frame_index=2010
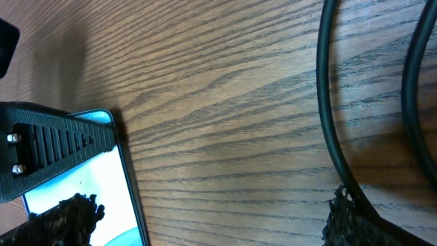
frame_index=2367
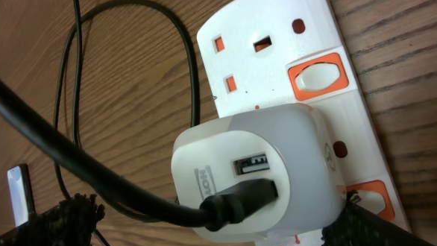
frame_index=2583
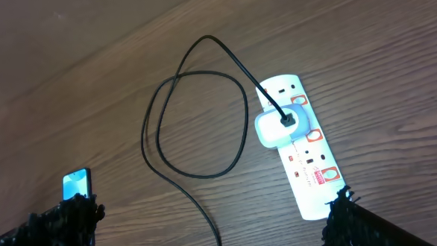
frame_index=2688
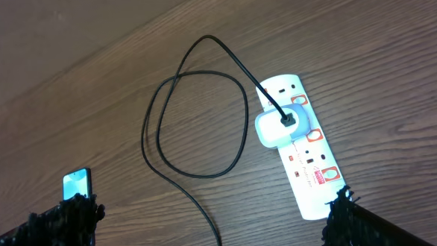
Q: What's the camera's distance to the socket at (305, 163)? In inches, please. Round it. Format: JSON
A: {"value_in": 13}
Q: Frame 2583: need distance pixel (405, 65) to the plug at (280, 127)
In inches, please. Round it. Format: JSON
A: {"value_in": 8}
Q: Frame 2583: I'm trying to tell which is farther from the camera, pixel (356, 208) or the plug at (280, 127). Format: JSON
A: {"value": "plug at (280, 127)"}
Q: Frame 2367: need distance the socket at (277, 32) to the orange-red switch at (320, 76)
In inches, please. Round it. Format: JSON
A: {"value_in": 1}
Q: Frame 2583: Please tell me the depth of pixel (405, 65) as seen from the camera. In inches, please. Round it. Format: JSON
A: {"value_in": 13}
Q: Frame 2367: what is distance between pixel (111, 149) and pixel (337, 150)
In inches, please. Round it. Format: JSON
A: {"value_in": 8}
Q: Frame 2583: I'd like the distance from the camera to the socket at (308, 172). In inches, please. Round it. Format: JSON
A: {"value_in": 13}
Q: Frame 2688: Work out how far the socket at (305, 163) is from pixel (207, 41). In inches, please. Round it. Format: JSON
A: {"value_in": 11}
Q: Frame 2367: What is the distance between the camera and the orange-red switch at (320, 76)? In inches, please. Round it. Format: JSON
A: {"value_in": 4}
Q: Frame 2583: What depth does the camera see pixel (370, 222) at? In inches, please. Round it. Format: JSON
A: {"value_in": 3}
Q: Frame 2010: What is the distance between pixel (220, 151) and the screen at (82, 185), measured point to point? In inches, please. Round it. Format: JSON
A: {"value_in": 6}
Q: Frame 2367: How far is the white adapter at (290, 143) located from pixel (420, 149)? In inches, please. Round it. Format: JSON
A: {"value_in": 3}
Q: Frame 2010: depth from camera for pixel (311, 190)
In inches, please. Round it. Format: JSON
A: {"value_in": 5}
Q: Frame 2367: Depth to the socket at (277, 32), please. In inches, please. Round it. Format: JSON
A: {"value_in": 4}
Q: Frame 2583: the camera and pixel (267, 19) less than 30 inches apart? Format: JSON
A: {"value": true}
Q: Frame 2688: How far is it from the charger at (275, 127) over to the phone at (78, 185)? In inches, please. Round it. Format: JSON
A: {"value_in": 17}
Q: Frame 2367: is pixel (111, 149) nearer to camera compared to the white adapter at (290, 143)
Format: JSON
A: {"value": false}
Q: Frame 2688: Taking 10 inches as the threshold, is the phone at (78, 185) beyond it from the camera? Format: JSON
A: {"value": true}
